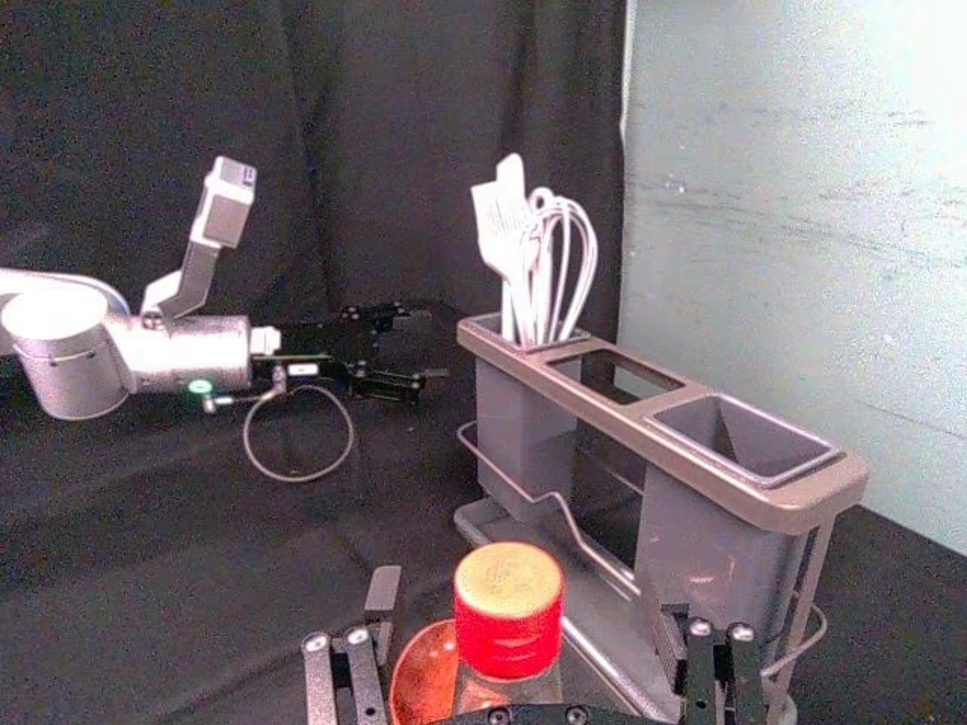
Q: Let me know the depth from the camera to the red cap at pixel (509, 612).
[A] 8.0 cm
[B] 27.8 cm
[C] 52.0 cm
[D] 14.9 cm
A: D
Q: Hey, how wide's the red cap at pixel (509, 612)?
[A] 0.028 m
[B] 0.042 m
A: A
